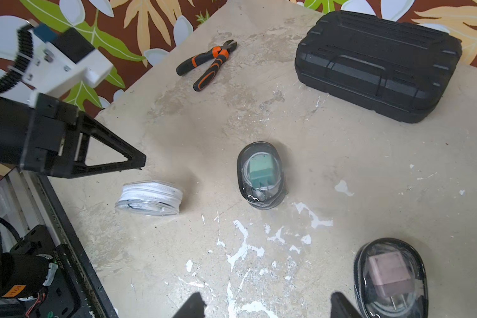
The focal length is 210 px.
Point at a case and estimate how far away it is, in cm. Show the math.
Position in the image: (379, 63)
Edge pixels: (307, 32), (446, 86)
Size in the image = sqrt((446 - 307)^2 + (86 - 32)^2) = 149 px
Actual size: about 24.2 cm
Distance from the camera = focal length * actual size / size in the image = 210 * 24.2 / 149 = 34.1 cm
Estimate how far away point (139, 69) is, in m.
0.595
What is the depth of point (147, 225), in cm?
38.6
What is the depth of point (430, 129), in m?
0.355
